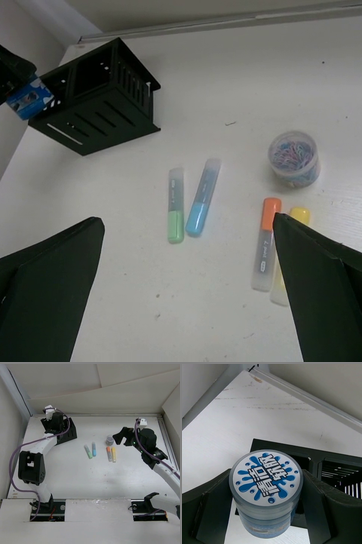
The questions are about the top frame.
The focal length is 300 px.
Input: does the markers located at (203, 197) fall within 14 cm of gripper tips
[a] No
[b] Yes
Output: a
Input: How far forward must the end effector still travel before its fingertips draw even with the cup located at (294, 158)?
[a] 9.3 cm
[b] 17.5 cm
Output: b
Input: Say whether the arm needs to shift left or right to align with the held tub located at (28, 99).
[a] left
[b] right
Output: a
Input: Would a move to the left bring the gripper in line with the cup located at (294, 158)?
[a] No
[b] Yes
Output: a
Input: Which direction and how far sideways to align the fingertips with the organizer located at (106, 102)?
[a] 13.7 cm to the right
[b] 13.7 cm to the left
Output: b
